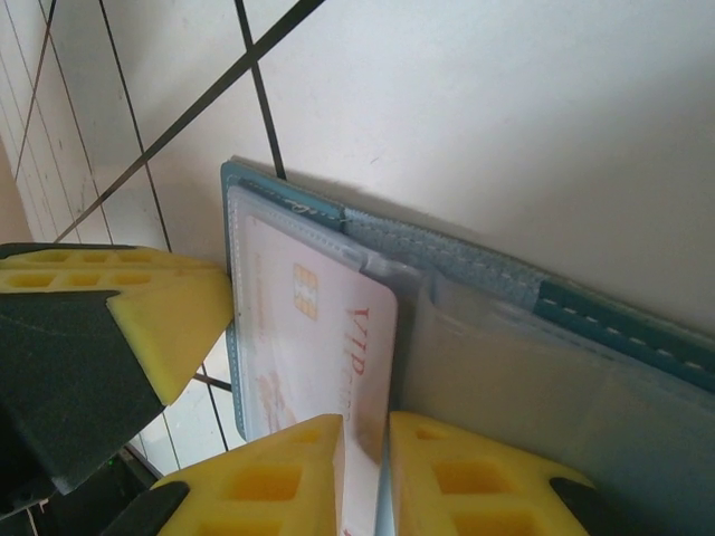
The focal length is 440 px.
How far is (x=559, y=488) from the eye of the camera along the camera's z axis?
0.197 ft

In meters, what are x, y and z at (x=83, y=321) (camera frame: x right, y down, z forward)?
(-0.065, 0.012, 0.104)

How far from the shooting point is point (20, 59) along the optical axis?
1.091 ft

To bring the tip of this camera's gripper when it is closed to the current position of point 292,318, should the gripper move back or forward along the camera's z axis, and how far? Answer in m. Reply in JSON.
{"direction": "forward", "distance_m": 0.019}

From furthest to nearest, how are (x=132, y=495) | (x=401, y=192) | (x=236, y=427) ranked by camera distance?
(x=132, y=495), (x=236, y=427), (x=401, y=192)

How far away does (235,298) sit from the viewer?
137 millimetres

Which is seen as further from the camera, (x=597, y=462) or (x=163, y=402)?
(x=163, y=402)

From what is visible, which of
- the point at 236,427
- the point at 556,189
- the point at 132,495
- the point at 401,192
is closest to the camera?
the point at 556,189

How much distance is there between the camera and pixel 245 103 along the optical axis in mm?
116

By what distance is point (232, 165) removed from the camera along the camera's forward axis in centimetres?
12.5

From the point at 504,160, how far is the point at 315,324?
0.187 feet

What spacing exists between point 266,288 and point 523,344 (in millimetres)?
71

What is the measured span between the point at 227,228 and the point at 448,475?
9.3 centimetres

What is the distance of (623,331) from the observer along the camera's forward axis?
59mm

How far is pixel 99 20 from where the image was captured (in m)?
0.183

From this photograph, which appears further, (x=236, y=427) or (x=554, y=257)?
(x=236, y=427)

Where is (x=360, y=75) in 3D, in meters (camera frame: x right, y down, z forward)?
(0.001, -0.037, 0.083)

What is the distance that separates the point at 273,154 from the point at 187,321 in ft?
0.170

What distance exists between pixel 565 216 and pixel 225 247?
11.3cm

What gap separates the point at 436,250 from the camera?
7.8cm

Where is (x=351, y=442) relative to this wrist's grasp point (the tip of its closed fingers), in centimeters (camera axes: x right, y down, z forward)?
(-0.3, 0.5, 0.9)

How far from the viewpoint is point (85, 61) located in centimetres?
21.2

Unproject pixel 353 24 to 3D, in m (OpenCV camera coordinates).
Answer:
(-0.001, -0.046, 0.081)

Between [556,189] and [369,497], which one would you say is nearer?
[556,189]

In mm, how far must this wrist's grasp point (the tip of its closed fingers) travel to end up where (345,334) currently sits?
22

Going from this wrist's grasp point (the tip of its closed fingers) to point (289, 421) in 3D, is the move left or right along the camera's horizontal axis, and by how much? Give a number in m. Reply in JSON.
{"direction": "left", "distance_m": 0.021}

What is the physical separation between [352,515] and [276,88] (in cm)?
10.5
